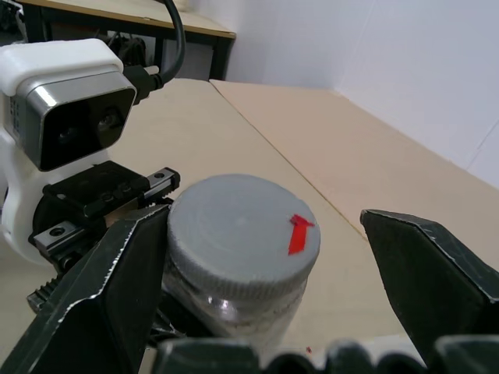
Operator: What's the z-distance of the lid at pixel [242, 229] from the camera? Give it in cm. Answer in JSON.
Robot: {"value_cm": 8.8}
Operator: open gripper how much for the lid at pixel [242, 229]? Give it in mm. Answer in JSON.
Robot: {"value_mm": 46}
